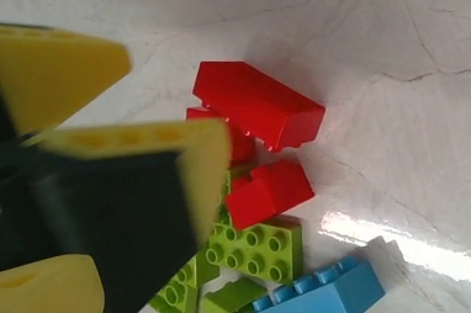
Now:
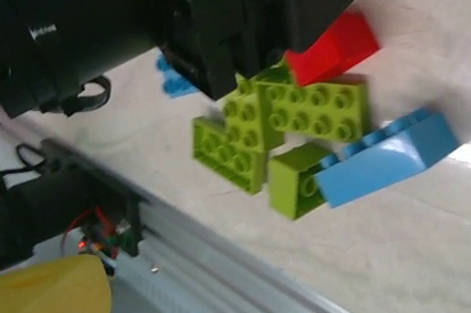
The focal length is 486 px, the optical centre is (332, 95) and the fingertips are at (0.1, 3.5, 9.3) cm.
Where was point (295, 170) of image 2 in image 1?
[226, 311]
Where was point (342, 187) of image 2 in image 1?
out of view
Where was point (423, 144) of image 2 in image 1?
[350, 294]
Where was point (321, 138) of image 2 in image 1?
[255, 276]
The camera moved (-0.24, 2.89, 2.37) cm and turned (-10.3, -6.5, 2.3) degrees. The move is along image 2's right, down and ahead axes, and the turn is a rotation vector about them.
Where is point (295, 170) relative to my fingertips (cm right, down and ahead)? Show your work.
Match in image 1: (226, 311)
Lens distortion: small
Without the rotation = (226, 311) rotated by (10.3, 6.5, -2.3) degrees = (294, 213)
Shift in y = 213 − 170 = 43 px
Pixels from centre = 213 − 95 = 118 px
Depth = (focal length × move down − pixels from centre × move ahead) / shift = (486 × 2.89 − 118 × 2.37) / 43 = (1404.54 − 279.66) / 43 = 1124.88 / 43 = 26.2 cm
Right of the camera = (x − centre x) × depth / focal length = (295 − 332) × 26.2 / 486 = -2.0 cm
Down from the camera = (y − centre y) × depth / focal length = (170 − 95) × 26.2 / 486 = 4.0 cm
From the fingertips = (right, down, depth) − fingertips = (-2.0, 4.0, 26.2) − (0.1, 3.5, 9.3) = (-2.1, 0.5, 16.9) cm
Between the fingers? no
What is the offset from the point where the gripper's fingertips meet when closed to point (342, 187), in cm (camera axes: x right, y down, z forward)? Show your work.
Match in image 1: out of view, so can't triangulate
Depth ≈ 23.1 cm
Right of the camera = (x − centre x) × depth / focal length = (342 − 332) × 23.1 / 486 = 0.5 cm
Down from the camera = (y − centre y) × depth / focal length = (187 − 95) × 23.1 / 486 = 4.4 cm
From the fingertips = (right, down, depth) − fingertips = (0.5, 4.4, 23.1) − (0.1, 3.5, 9.3) = (0.4, 0.9, 13.8) cm
Between the fingers? no
